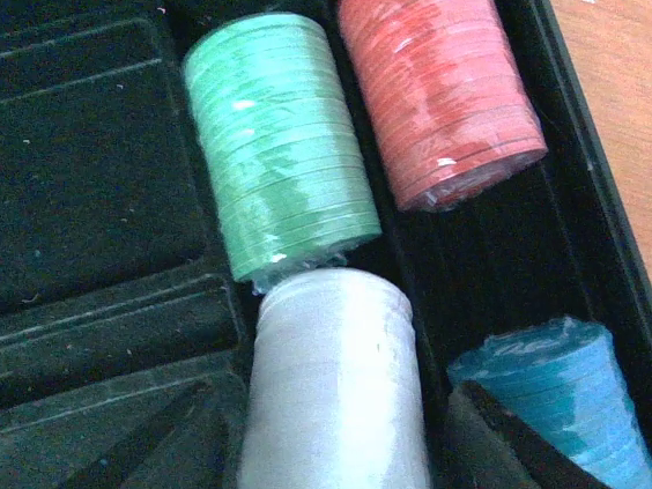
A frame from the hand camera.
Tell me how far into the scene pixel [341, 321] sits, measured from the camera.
9.0 cm.
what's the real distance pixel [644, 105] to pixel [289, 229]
12.7 cm.
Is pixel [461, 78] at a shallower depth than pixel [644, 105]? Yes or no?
Yes.
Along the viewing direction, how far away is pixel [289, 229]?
9.8 cm.
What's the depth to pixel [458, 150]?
9.9 cm.
